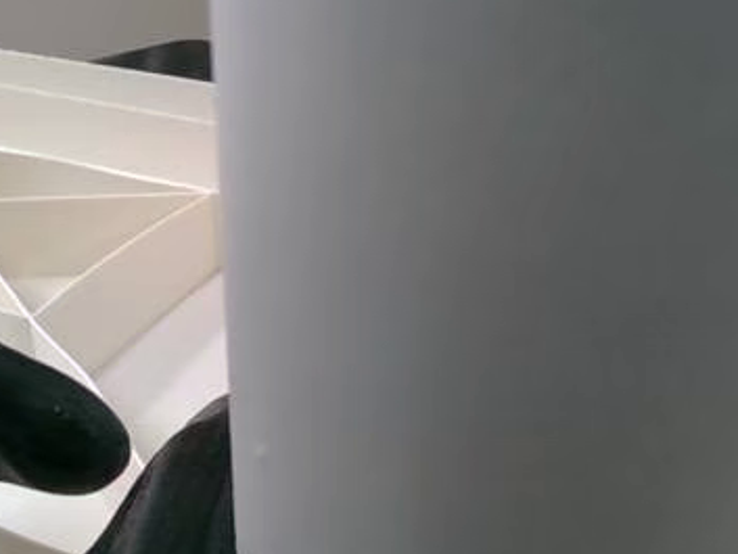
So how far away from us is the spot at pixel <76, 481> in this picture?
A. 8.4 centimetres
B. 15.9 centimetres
B
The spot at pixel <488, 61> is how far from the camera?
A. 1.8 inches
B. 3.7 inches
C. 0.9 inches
A
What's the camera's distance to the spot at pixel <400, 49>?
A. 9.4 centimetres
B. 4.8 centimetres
B
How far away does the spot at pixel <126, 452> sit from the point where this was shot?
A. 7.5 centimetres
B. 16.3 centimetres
B
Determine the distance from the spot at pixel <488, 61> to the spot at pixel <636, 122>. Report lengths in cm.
0.9 centimetres
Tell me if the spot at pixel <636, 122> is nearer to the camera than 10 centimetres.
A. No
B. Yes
B
